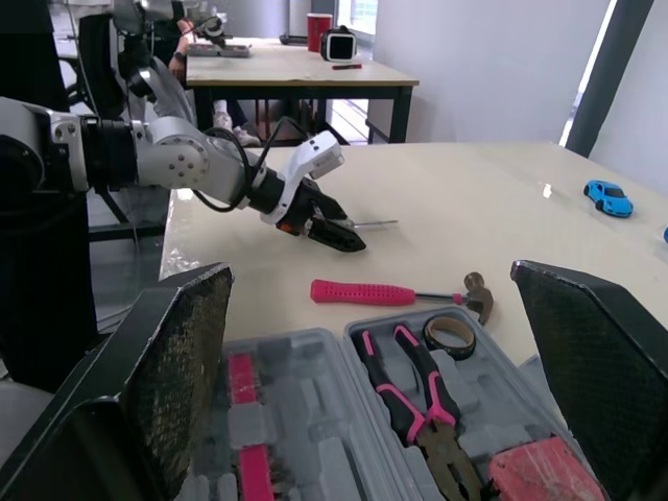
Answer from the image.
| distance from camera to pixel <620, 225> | 22.1 in |
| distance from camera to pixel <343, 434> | 10.4 in |
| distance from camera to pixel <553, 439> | 10.3 in |
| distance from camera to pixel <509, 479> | 9.3 in |
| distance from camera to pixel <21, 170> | 11.7 in |
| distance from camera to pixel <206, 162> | 15.4 in |
